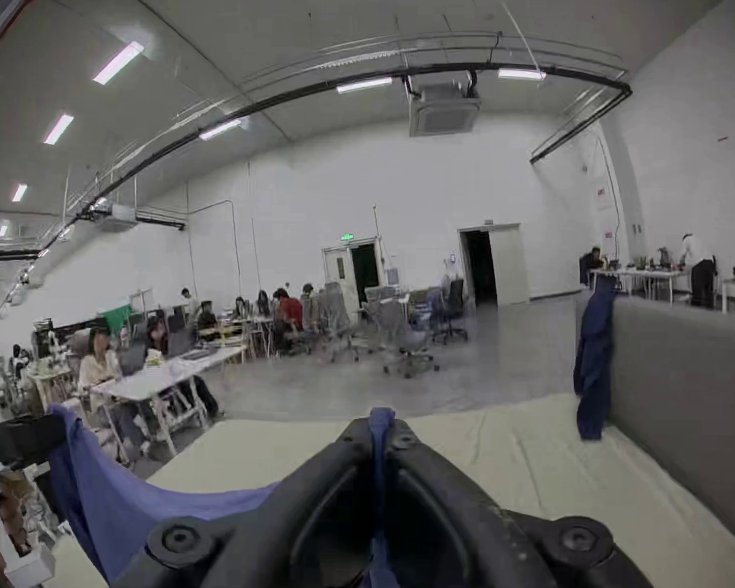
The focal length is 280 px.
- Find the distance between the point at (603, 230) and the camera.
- around 19 feet
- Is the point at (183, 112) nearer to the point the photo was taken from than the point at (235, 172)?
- yes
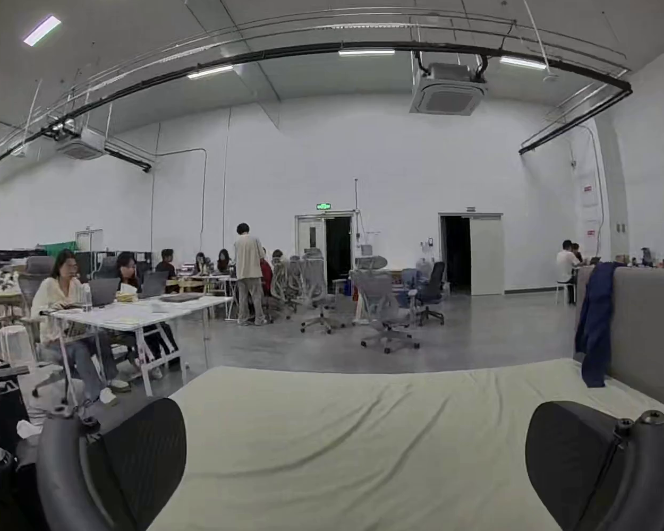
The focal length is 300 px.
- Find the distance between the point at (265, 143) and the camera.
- around 25 feet
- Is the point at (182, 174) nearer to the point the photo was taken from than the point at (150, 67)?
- no
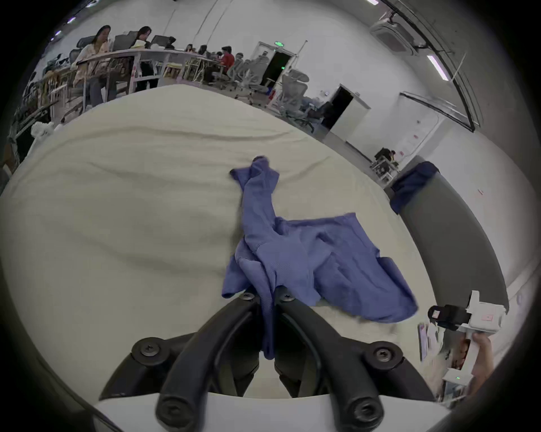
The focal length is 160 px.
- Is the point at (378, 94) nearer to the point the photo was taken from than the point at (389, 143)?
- yes
